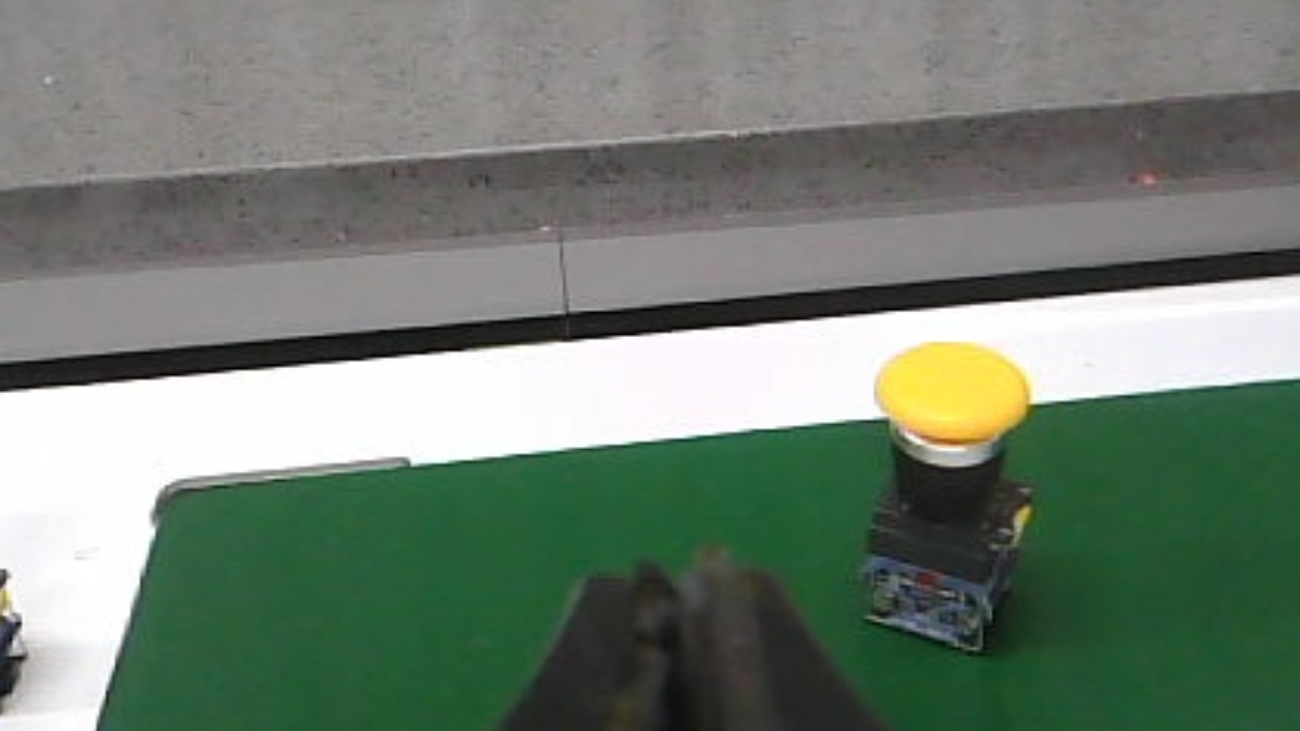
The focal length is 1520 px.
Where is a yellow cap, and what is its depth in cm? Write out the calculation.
Pixel: (953, 393)
Endpoints: (878, 393), (1030, 393)
Apparent span = 1030 - 878 = 152 px
Real span ~ 3.7 cm
Depth = focal length * real span / apparent span = 1520 * 3.7 / 152 = 37.0 cm
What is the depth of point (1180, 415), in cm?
48.4
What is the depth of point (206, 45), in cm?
72.9
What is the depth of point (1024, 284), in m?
0.689
